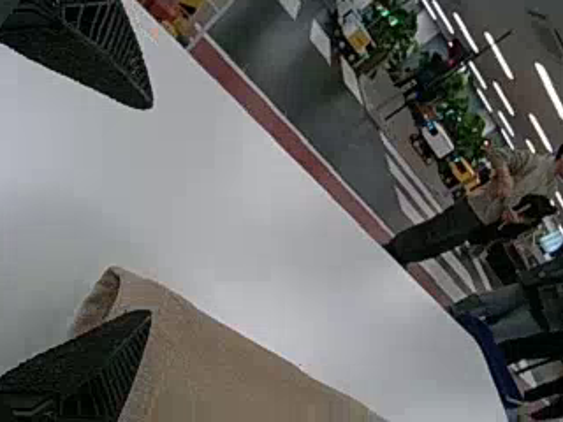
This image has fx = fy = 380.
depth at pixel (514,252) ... 7542 millimeters
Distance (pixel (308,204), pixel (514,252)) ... 8421 millimeters
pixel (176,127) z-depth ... 488 millimeters
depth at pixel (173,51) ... 580 millimeters
